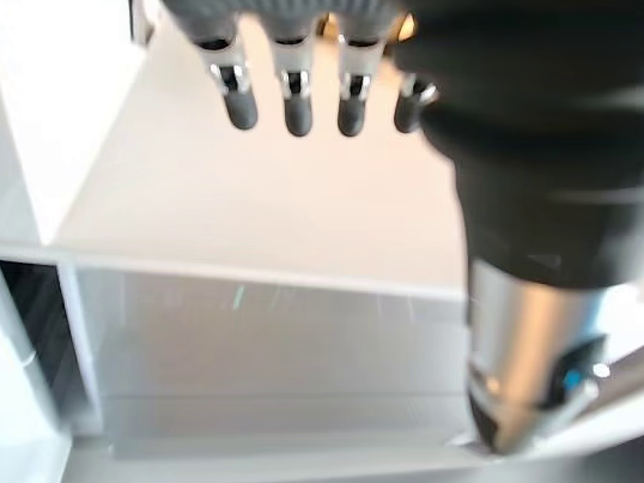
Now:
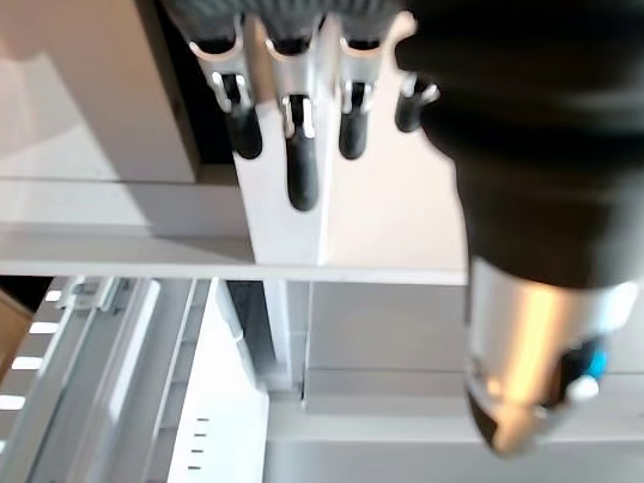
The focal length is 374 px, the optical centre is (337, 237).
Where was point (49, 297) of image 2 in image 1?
out of view
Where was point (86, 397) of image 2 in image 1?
out of view
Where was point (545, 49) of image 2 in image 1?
on the gripper
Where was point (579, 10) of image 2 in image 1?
on the gripper
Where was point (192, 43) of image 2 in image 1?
on the gripper
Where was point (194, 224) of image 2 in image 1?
out of view
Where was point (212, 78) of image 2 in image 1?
on the gripper
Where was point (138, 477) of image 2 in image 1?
out of view
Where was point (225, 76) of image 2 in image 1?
on the gripper
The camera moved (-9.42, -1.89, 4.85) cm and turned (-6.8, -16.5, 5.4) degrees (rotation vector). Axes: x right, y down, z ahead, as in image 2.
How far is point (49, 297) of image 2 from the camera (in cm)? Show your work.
In image 1: out of view, so can't triangulate
Depth ≈ 40.7 cm
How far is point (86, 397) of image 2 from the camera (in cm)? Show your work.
In image 1: out of view, so can't triangulate
Depth ≈ 34.0 cm
